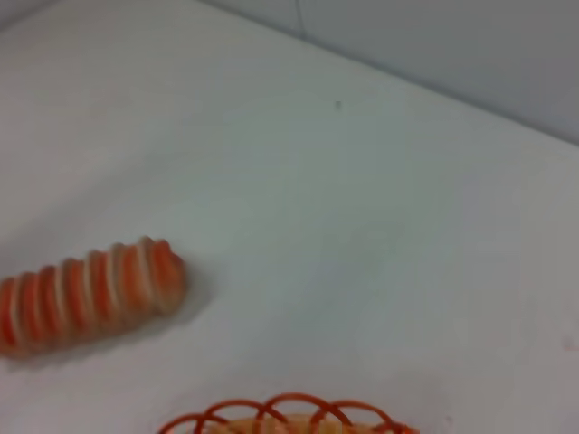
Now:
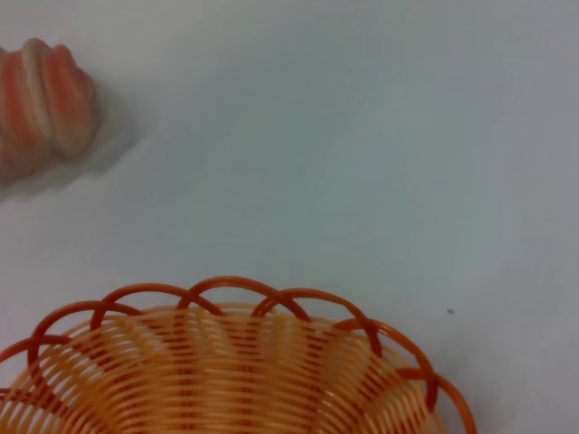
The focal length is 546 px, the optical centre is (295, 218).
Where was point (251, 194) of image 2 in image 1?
[296, 329]
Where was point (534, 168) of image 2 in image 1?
[519, 300]
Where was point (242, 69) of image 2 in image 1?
[287, 232]
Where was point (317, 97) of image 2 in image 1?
[346, 251]
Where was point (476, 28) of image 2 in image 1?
[466, 193]
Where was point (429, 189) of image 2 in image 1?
[437, 320]
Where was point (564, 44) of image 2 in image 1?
[537, 201]
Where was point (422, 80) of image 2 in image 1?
[427, 234]
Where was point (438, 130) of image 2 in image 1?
[441, 273]
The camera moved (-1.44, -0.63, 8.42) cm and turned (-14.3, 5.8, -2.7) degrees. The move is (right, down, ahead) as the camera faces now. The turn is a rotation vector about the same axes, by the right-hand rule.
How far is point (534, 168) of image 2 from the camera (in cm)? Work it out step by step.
In image 1: (519, 300)
Lens distortion: small
Corrected for the turn = (519, 300) rotated by (14.3, -5.8, 2.7) degrees = (454, 171)
Parallax in x = 454 − 534 = -80 px
Pixels from centre = 454 − 295 = 159 px
Depth = (focal length × move right − pixels from centre × move ahead) / parallax = (546 × (-1.44) − 159 × 8.42) / (-80) = (-786.24 − 1338.78) / (-80) = -2125.02 / (-80) = 26.6 cm
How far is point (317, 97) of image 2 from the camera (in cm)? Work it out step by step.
In image 1: (346, 251)
Lens distortion: small
Corrected for the turn = (346, 251) rotated by (14.3, -5.8, 2.7) degrees = (292, 115)
Parallax in x = 292 − 317 = -25 px
Pixels from centre = 292 − 295 = -3 px
Depth = (focal length × move right − pixels from centre × move ahead) / parallax = (546 × (-1.44) − (-3) × 8.42) / (-25) = (-786.24 − (-25.26)) / (-25) = -760.98 / (-25) = 30.4 cm
